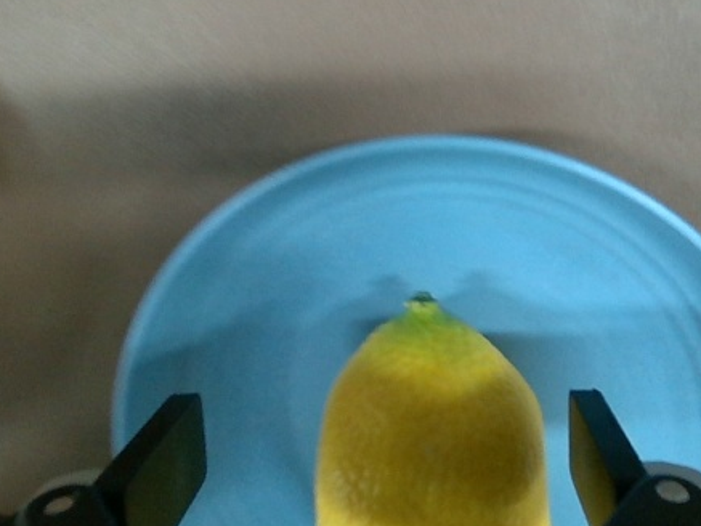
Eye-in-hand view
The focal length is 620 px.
Tell me whether the blue plate at 587,283 is above or below the gripper axis in the wrist view, and how far.

up: 25 mm

Give the lateral move that would center the gripper on the blue plate at 587,283.

right: 58 mm

Must the jaws be moved left so they line up with the lemon at 430,469? (yes/no)

no

